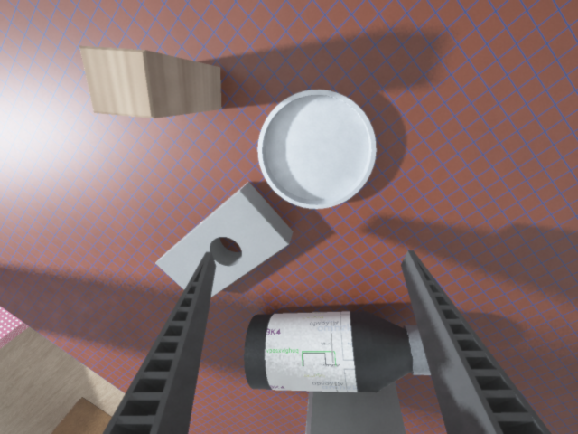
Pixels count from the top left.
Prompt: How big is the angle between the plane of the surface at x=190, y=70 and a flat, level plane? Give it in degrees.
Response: 90 degrees

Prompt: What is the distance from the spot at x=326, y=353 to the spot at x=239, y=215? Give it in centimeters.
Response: 10.3 cm

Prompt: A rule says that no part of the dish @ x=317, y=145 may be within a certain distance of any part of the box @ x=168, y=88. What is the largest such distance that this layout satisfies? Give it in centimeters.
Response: 2.8 cm

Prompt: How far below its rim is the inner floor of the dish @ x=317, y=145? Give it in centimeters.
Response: 0.8 cm

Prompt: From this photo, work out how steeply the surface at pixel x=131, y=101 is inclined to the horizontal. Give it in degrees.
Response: 0 degrees

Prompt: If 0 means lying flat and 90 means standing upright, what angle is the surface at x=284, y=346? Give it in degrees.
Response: 53 degrees

